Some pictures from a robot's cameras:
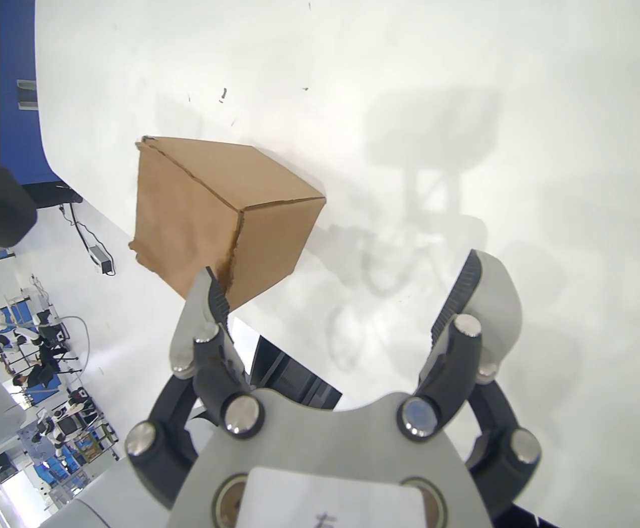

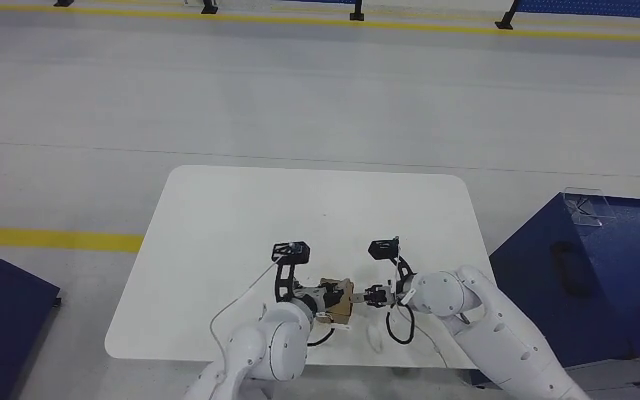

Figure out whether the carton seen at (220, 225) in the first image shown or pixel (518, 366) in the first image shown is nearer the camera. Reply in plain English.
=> the carton seen at (220, 225) in the first image shown
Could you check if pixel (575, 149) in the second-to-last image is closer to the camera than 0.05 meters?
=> no
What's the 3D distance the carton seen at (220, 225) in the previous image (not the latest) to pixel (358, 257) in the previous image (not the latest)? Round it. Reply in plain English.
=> Looks like 0.10 meters.
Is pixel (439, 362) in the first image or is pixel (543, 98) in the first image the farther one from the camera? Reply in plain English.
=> Pixel (543, 98) in the first image is the farther one.
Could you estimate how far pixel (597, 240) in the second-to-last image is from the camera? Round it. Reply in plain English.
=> Roughly 0.11 meters.
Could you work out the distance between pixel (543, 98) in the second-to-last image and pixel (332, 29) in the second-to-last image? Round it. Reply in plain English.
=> The distance is about 0.12 meters.
